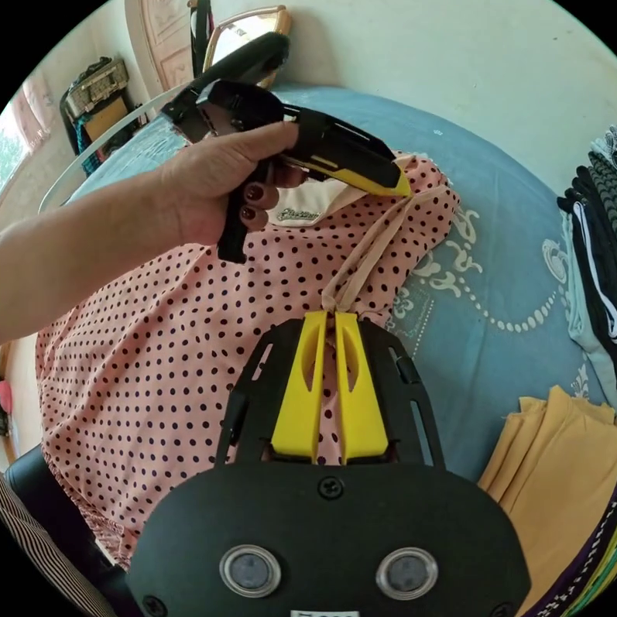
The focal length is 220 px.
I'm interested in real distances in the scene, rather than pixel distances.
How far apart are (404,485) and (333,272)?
0.733 ft

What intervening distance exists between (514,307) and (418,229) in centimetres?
17.8

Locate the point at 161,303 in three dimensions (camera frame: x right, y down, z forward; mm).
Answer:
(-192, -9, 253)

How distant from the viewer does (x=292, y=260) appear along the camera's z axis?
0.26 m

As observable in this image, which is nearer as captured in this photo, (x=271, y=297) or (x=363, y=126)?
(x=271, y=297)

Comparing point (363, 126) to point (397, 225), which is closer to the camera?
point (397, 225)

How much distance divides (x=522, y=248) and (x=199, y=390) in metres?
0.52

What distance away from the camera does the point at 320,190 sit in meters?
0.30

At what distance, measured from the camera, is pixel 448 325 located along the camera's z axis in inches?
8.60

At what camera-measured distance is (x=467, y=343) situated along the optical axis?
0.21 metres

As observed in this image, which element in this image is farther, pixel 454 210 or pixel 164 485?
pixel 454 210

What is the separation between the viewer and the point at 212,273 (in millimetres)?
269

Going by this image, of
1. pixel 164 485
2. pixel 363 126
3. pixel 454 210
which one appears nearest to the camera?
pixel 164 485

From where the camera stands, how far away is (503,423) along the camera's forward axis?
0.536 feet

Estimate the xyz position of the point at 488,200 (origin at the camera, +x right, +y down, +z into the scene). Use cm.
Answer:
(33.3, -21.3, 29.6)

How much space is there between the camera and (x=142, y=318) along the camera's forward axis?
0.25m

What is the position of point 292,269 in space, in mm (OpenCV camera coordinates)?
(-19, -45, 253)

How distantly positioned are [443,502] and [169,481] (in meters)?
0.28

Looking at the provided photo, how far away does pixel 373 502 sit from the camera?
0.04m

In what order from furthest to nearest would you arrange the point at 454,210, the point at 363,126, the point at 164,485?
the point at 363,126
the point at 454,210
the point at 164,485

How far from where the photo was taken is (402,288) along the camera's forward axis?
24.2cm

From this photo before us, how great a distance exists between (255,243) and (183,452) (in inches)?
10.23

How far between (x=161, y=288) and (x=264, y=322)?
171 mm
